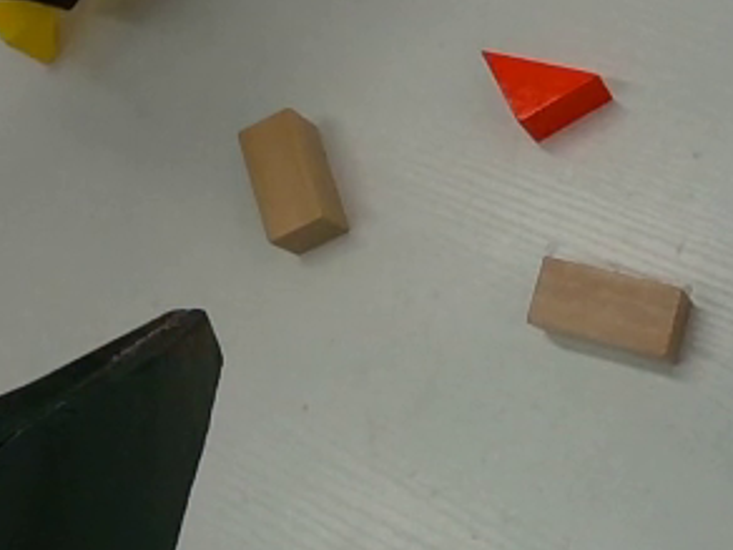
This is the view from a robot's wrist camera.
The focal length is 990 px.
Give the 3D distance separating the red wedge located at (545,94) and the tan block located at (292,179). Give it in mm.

Roughly 104 mm.

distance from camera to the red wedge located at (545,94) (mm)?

Roughly 359 mm.

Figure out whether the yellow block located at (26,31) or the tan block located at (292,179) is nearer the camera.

The tan block.

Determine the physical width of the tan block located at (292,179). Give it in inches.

Roughly 1.3 in.

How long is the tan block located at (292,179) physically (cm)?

Roughly 5.5 cm.

